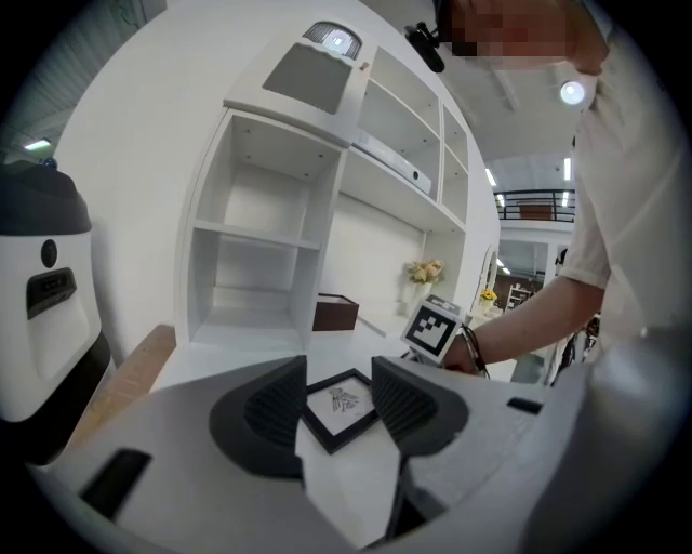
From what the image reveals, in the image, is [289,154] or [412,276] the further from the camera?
[412,276]

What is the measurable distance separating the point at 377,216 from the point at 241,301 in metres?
0.642

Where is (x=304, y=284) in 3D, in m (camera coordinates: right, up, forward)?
(-0.107, -0.019, 0.419)

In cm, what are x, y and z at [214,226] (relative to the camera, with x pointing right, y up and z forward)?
(-23.7, 9.1, 24.4)

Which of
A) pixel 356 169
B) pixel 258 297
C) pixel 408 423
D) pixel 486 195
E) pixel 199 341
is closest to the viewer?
pixel 408 423

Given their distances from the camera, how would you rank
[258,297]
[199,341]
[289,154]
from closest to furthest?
1. [199,341]
2. [289,154]
3. [258,297]

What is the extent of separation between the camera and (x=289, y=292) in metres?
0.565

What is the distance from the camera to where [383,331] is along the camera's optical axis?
561 mm

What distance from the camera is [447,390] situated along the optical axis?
0.059 metres

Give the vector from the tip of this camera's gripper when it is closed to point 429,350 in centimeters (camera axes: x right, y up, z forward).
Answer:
(10.2, -4.2, 7.8)

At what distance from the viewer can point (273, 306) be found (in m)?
0.537

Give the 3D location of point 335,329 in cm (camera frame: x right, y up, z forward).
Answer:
(-3.1, -17.5, 52.4)

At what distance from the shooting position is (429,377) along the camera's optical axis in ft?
0.242

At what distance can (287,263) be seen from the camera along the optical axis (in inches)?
21.67

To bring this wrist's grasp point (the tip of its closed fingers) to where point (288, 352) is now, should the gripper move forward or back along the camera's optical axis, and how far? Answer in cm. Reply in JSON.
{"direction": "forward", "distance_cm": 23.6}

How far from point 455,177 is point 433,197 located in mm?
380

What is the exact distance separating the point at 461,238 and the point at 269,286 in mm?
874

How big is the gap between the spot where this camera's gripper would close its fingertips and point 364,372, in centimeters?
27.7

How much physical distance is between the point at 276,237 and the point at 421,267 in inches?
26.80

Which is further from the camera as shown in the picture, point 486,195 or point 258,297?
point 486,195

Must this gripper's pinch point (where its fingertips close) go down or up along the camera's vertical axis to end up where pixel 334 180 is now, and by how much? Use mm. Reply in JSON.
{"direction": "up", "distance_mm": 274}

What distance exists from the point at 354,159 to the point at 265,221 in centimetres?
33.5

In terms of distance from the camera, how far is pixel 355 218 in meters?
0.651

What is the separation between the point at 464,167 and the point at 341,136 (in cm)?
71.5

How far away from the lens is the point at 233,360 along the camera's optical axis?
262 mm

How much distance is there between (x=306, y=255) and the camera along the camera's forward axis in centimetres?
43.3

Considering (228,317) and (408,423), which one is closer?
(408,423)
